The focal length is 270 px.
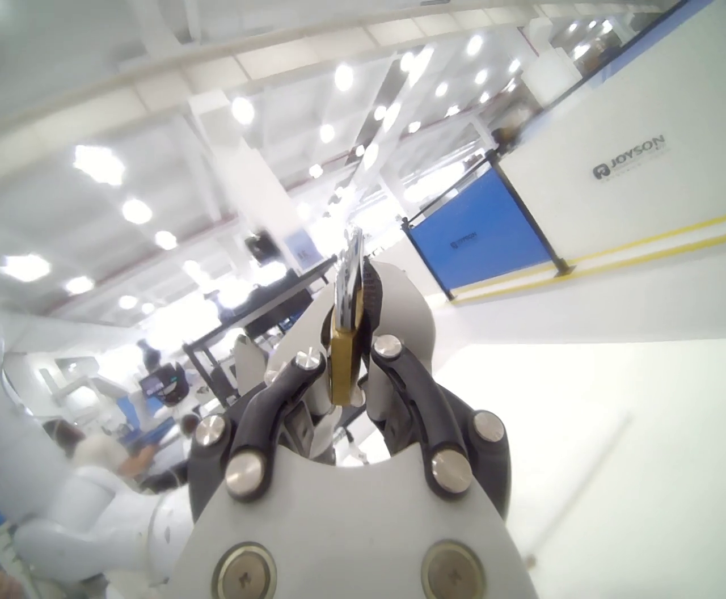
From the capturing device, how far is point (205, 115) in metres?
2.49

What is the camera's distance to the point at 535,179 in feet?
6.63

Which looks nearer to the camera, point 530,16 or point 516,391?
point 516,391

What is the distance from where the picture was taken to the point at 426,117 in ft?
17.92

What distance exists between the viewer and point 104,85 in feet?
7.01

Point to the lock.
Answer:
[341,363]

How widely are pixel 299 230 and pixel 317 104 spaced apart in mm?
1913

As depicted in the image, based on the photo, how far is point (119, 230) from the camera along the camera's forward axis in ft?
11.98

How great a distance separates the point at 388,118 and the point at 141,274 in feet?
17.03

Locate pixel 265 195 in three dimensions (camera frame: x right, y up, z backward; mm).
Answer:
(-1071, 1106, -3190)

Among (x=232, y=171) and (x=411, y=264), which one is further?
(x=411, y=264)

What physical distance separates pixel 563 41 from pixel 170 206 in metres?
7.45

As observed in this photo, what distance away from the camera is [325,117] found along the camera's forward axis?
412.0cm

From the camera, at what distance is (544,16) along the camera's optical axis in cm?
422.3

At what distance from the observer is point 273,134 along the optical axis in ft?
12.53

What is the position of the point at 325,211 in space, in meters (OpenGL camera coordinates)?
(-0.698, 1.748, -6.103)

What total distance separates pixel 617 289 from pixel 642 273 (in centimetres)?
15.2

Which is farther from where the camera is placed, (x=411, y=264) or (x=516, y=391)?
(x=411, y=264)
